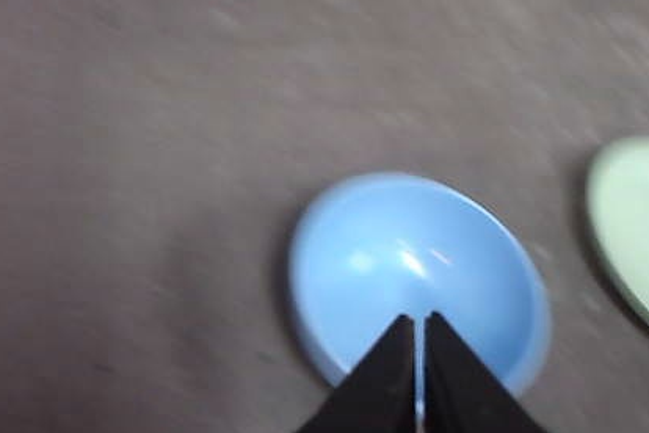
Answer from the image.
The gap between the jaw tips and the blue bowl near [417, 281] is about twenty-nine centimetres.
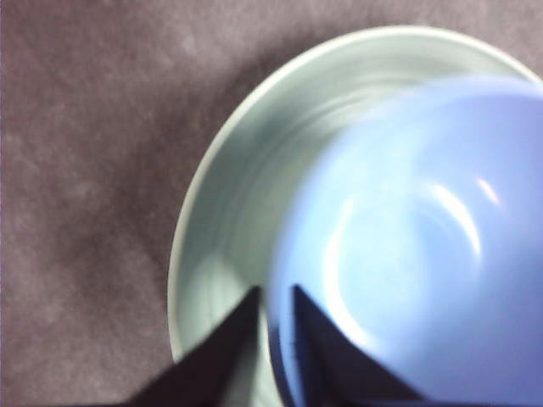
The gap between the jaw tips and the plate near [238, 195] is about five centimetres.
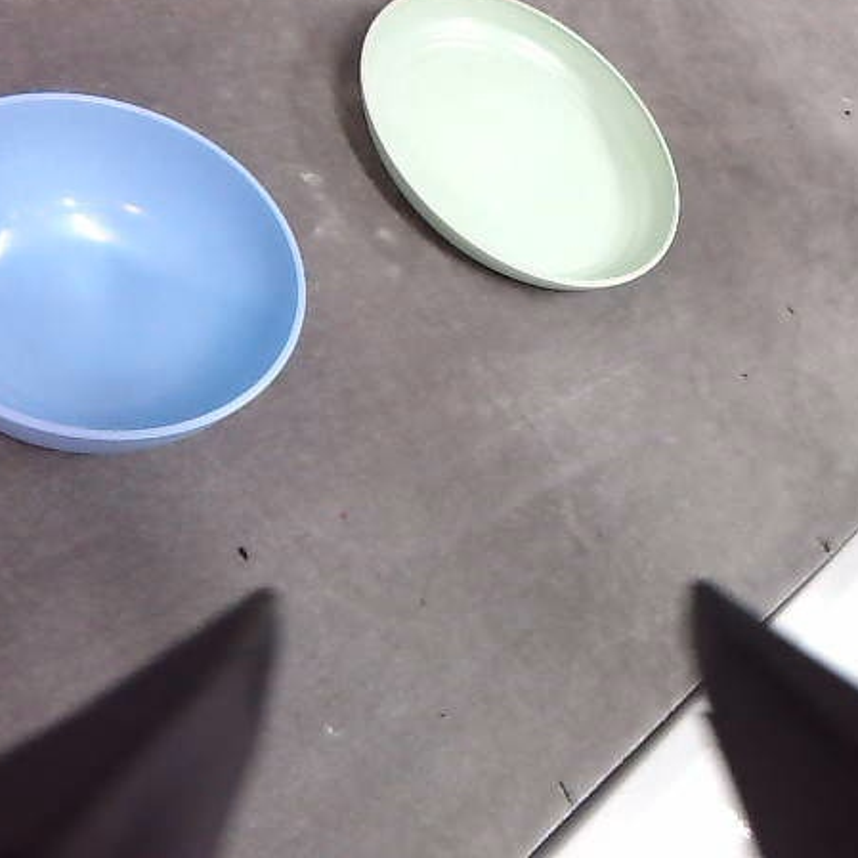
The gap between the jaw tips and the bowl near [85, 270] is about twenty-seven centimetres.
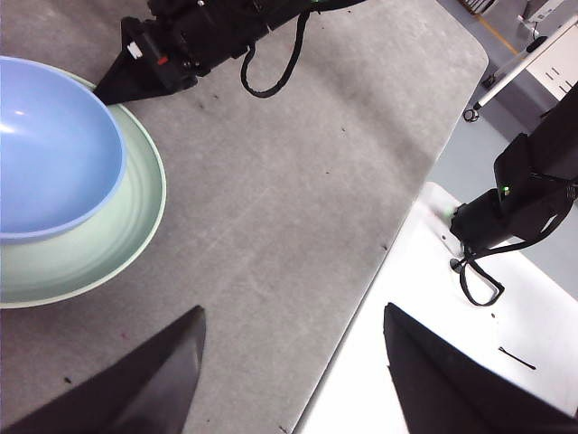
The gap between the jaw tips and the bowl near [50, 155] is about twenty-seven centimetres.
